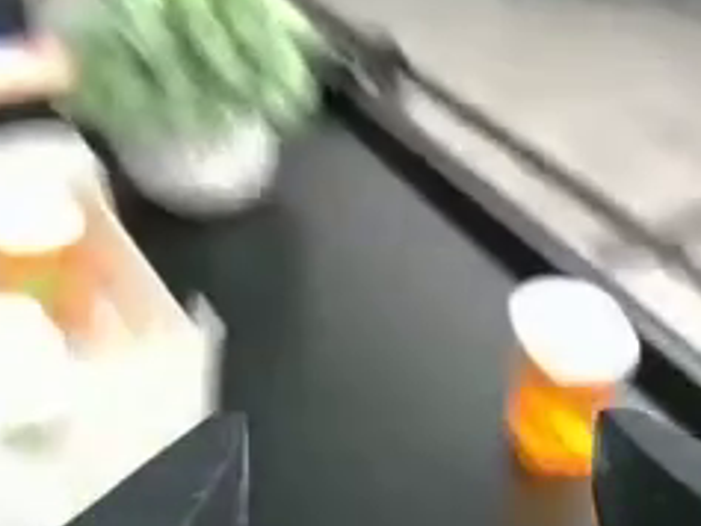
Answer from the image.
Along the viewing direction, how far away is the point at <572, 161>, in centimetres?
Roughly 242.5 centimetres
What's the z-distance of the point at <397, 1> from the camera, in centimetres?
Roughly 343.2 centimetres
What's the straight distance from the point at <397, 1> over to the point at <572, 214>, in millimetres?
Roughly 1490 millimetres
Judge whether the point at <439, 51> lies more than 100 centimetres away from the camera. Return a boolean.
True
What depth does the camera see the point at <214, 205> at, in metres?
Roughly 0.583 metres
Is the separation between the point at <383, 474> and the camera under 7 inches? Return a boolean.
False
